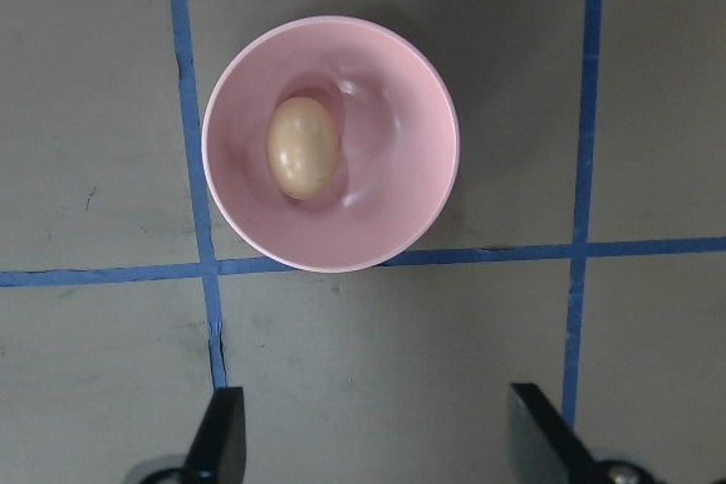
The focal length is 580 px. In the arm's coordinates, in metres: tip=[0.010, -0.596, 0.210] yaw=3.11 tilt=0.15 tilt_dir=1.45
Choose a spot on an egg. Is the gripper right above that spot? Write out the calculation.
Egg: pixel (303, 143)
Where the gripper would land: (352, 221)
Offset right in the picture ≈ -0.028 m
Offset up in the picture ≈ 0.046 m
Picture right, in the arm's axes = (cos(yaw), sin(yaw)) = (cos(3.11), sin(3.11)) = (-1.000, 0.032)
Picture up, in the arm's axes = (-sin(yaw), cos(yaw)) = (-0.032, -1.000)
Move = offset right * picture right + offset up * picture up = -0.028 * (-1.000, 0.032) + 0.046 * (-0.032, -1.000) = (0.027, -0.047) m
Goal = tip + move = (0.010, -0.596) + (0.027, -0.047) = (0.037, -0.643) m
Distance to move = sqrt(0.027^2 + (-0.047)^2) = 0.054 m
Lined up (within 0.02 m)? 0.054 >= 0.02, so no
